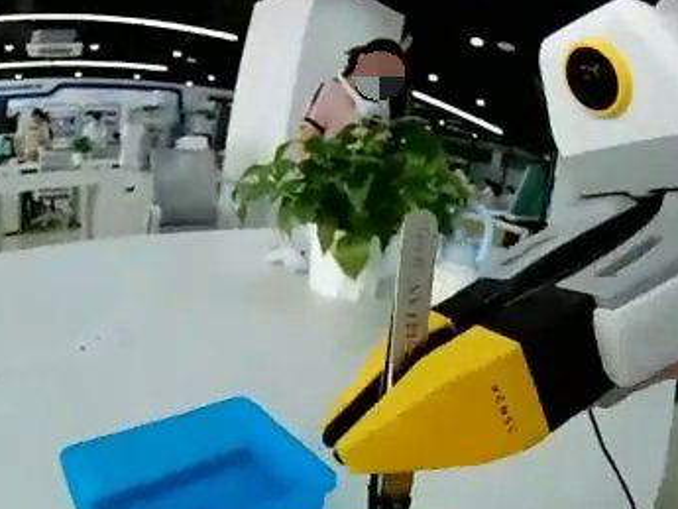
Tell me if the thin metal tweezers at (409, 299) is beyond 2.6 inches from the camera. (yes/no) Yes.
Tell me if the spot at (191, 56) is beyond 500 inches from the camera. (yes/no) No.
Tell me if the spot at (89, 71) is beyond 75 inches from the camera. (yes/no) Yes.
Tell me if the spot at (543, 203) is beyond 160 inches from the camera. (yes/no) No.
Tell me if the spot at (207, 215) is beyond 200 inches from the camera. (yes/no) No.
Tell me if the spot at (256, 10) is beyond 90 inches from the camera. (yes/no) Yes.
